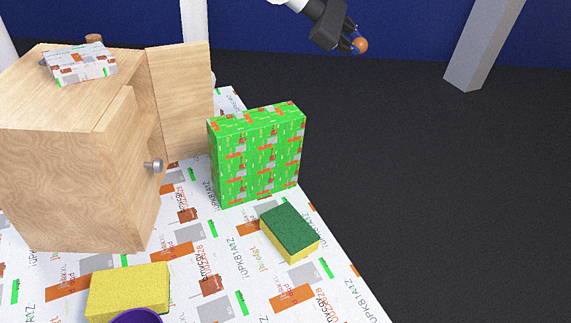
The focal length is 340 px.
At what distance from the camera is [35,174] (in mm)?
474

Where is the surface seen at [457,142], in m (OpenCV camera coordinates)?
(1.202, -0.129, 2.404)

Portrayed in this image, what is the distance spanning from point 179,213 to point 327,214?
1246 millimetres

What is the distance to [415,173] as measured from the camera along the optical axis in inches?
84.07

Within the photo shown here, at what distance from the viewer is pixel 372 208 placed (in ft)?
6.201

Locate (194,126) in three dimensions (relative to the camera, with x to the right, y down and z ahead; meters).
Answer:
(-0.198, -0.076, 0.751)

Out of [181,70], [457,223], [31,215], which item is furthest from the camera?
[457,223]

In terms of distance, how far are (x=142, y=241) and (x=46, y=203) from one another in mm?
154

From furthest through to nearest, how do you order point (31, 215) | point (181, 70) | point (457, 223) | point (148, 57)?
point (457, 223), point (181, 70), point (148, 57), point (31, 215)

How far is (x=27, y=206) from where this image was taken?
1.698 feet

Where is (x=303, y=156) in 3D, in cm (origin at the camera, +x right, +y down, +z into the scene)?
(11.3, -3.2, 217.3)

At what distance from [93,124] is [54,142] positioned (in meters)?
0.053

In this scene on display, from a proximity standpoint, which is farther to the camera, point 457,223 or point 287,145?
point 457,223

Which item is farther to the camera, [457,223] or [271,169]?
[457,223]

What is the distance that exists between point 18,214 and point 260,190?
15.88 inches

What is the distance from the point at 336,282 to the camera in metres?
0.596

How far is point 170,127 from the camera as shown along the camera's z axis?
2.371 ft

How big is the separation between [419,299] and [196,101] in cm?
133.5

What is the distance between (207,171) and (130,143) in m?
0.264

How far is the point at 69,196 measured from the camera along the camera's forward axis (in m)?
0.504

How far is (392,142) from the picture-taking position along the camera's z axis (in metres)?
2.353

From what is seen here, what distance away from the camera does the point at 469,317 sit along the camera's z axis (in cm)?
147.5

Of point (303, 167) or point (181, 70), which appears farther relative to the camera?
point (303, 167)
